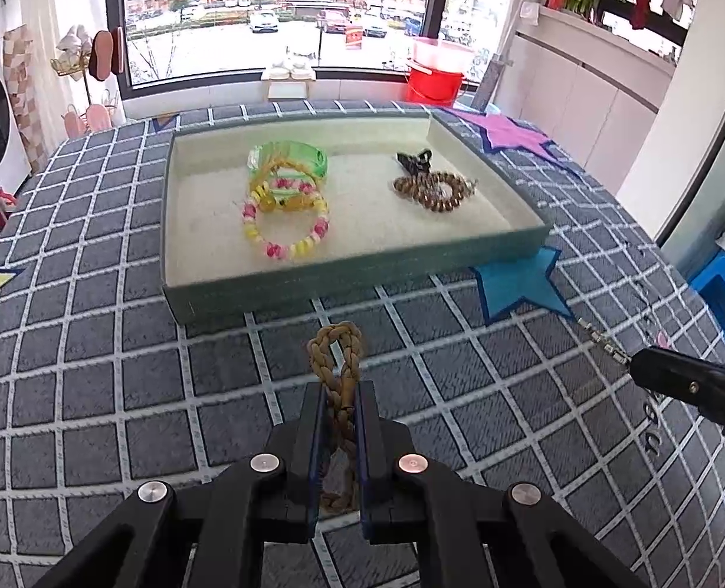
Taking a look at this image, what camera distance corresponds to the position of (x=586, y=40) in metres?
1.206

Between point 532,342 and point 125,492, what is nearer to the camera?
point 125,492

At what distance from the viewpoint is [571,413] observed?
198 mm

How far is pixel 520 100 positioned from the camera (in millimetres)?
1781

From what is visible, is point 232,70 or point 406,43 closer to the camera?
point 232,70

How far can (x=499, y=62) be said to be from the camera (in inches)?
68.24

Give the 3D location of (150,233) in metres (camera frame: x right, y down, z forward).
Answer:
(-0.166, -0.048, 0.248)

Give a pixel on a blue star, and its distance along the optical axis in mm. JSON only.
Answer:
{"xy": [521, 283], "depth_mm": 269}

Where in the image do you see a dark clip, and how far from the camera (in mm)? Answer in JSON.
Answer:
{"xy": [413, 160], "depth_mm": 332}

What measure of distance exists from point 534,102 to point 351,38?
109.3cm

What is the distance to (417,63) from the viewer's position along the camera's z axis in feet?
5.501

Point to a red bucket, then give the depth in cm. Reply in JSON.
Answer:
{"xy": [435, 79], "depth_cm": 167.1}

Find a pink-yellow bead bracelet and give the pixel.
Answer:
[286, 227]

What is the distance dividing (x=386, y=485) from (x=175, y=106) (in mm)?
2152

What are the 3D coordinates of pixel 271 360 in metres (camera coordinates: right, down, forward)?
(-0.050, 0.037, 0.196)

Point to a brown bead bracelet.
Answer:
(432, 190)

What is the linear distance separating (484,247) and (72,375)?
28.9 cm

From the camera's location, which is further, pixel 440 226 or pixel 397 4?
pixel 397 4

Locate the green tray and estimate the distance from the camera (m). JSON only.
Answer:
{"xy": [353, 281], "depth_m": 0.228}

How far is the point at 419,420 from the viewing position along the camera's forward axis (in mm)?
185

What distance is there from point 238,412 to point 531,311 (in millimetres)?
211

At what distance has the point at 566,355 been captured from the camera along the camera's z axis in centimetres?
22.8

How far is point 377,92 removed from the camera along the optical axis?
1.915 m
